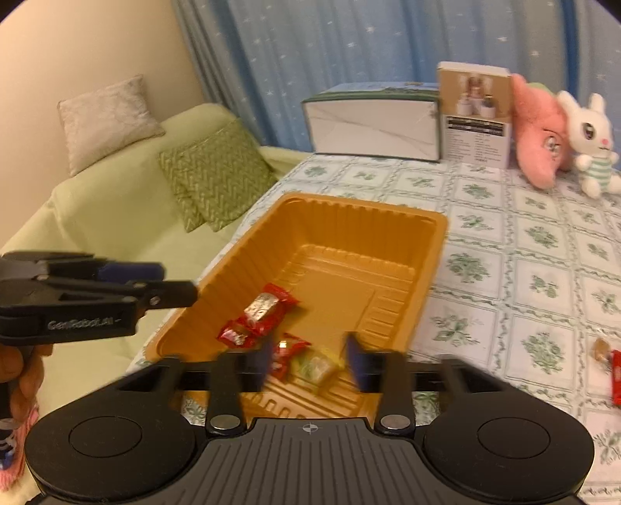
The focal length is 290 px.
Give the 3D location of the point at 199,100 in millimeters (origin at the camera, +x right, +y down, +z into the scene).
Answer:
(-607, -933, 1335)

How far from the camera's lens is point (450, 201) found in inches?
15.55

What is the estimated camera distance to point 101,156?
36.54 inches

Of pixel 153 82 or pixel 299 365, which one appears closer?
pixel 299 365

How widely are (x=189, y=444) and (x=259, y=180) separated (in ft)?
4.054

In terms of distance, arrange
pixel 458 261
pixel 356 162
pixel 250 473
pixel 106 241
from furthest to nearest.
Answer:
pixel 106 241, pixel 356 162, pixel 458 261, pixel 250 473

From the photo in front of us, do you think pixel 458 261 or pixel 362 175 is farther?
pixel 362 175

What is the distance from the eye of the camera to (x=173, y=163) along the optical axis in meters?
1.045

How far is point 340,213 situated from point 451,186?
222mm

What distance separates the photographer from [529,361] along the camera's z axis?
8.22 inches

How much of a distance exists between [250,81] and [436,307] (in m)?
1.334

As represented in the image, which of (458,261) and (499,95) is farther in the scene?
(499,95)

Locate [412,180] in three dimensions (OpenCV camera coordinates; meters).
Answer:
(0.176, -0.151, 0.457)

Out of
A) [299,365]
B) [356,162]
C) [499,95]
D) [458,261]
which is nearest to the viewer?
[299,365]

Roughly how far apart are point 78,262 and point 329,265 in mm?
277

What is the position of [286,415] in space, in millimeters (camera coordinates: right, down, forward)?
(-20, 132, 241)

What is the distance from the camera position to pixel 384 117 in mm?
476

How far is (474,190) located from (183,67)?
1549 millimetres

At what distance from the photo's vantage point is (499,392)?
0.200ft

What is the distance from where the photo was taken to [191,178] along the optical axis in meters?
1.065

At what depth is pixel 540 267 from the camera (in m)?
0.273

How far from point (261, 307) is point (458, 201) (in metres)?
0.326

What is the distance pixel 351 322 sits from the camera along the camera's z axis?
0.296m
